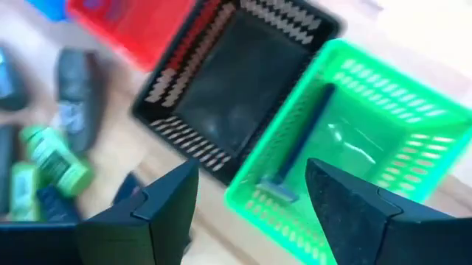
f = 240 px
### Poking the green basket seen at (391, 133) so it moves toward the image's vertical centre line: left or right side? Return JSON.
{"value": "right"}

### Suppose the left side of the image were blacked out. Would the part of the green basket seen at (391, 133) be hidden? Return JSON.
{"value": "no"}

